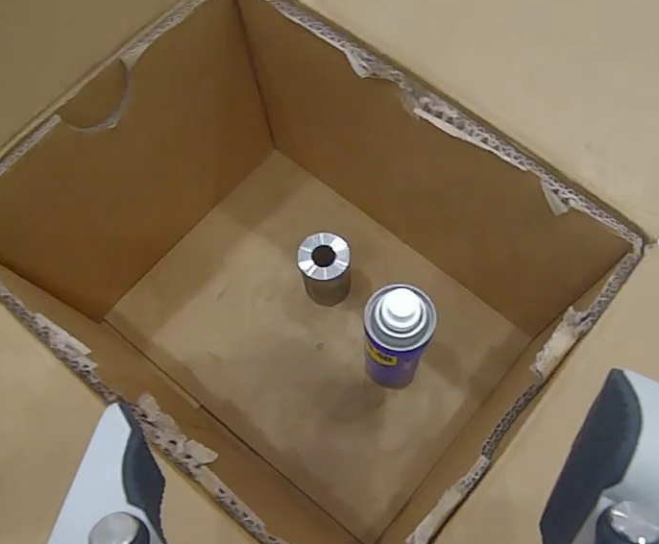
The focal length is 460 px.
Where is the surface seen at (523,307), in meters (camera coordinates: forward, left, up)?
(0.348, -0.151, -0.029)

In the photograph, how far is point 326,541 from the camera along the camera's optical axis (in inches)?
10.02

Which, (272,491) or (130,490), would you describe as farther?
(272,491)

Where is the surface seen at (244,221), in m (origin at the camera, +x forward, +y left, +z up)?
(0.439, 0.074, 0.040)

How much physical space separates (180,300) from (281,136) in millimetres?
170

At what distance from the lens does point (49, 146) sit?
0.301 meters

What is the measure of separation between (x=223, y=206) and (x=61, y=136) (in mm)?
160

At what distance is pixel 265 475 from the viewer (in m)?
0.304

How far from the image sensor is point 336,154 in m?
0.396

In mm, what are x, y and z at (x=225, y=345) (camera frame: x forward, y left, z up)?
(388, 84, -63)

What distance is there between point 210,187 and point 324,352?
0.175 m

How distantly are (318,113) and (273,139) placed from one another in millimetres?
96

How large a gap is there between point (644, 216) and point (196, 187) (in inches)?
13.15

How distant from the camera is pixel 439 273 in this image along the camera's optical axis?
40.0 cm

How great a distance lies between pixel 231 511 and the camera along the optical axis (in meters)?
0.192

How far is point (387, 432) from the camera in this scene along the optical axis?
0.345m

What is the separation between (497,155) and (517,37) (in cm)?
7.6

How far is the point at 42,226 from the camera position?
12.72 inches

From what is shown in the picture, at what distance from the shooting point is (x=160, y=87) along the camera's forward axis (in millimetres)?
340

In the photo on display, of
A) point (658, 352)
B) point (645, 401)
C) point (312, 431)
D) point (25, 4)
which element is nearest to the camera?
point (645, 401)

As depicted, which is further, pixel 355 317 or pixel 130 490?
pixel 355 317

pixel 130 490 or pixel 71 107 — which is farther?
pixel 71 107

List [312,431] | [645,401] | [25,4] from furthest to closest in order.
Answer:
[312,431] → [25,4] → [645,401]
